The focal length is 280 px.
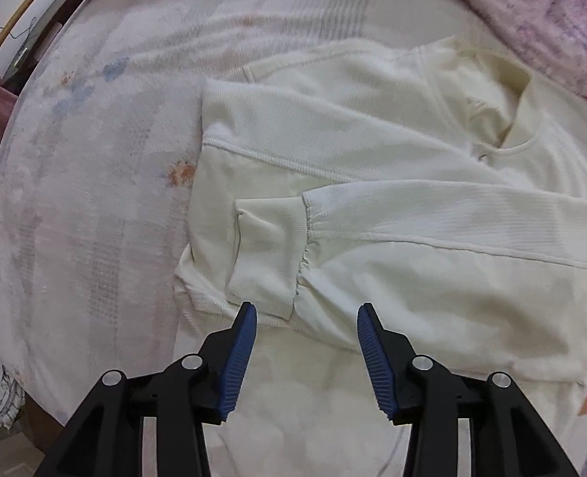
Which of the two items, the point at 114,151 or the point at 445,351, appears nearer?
the point at 445,351

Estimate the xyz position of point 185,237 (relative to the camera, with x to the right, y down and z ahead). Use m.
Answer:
(-0.102, -0.001, 0.250)

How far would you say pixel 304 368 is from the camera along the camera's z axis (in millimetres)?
230

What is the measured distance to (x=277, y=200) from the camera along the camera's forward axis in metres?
0.240

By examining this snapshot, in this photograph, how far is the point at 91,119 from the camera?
0.296 metres

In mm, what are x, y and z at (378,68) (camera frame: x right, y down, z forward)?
(85, -175, 236)

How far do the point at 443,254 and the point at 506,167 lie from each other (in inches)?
4.63

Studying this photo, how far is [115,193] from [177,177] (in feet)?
0.286

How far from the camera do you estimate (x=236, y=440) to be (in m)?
0.228

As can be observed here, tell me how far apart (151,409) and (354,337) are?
19.2 centimetres

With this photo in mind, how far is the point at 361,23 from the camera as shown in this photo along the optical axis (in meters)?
0.260

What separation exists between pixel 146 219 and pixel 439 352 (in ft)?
1.029

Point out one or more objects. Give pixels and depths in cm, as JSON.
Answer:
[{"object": "cream sweater", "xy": [397, 203], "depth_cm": 22.7}, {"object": "bed", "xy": [94, 203], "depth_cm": 27.1}]

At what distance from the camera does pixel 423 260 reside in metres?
0.221

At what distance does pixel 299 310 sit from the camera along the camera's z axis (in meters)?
0.231

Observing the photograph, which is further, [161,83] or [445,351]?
[161,83]

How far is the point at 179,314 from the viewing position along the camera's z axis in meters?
0.243

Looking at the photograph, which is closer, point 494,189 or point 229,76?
point 494,189
